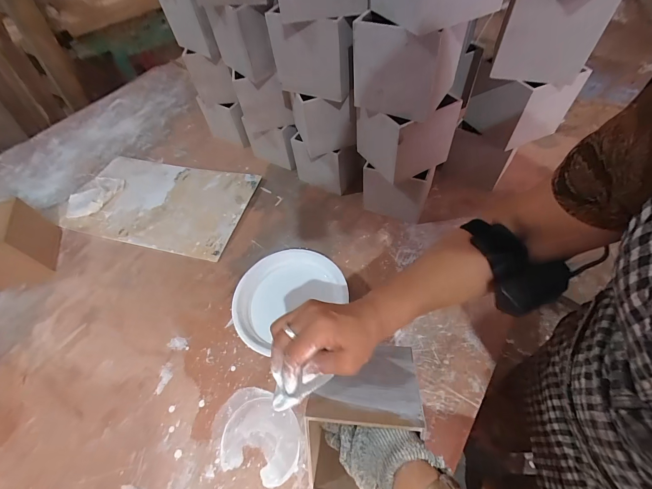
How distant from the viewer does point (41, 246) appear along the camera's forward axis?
58.1 centimetres

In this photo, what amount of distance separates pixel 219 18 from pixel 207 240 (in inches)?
15.05

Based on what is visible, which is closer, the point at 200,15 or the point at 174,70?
the point at 200,15

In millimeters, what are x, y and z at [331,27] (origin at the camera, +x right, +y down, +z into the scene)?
(8, -281, 397)

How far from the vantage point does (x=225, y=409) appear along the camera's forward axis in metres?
0.433

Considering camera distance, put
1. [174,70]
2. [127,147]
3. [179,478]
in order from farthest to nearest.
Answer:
[174,70], [127,147], [179,478]

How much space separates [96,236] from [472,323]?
73.0cm

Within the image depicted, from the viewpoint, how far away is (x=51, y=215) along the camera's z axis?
709 millimetres

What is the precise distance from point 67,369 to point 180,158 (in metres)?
0.509

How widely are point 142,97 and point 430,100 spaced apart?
37.27 inches

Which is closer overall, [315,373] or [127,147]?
[315,373]

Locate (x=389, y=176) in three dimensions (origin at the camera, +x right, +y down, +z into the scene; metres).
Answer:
(0.108, -0.117, 0.525)

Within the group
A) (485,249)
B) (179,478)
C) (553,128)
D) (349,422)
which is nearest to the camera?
(349,422)

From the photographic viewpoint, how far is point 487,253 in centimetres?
31.5

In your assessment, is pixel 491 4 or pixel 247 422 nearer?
pixel 491 4

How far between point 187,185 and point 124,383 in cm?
42.7

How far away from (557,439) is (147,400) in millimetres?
617

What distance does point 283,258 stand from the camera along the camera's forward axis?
0.509 metres

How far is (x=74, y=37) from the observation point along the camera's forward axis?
1.313 meters

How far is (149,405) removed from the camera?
1.464ft

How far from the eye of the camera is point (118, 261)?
1.946 feet

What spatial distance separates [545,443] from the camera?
1.659ft

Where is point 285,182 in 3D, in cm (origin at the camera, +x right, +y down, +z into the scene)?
(-9.0, -14.0, 69.1)
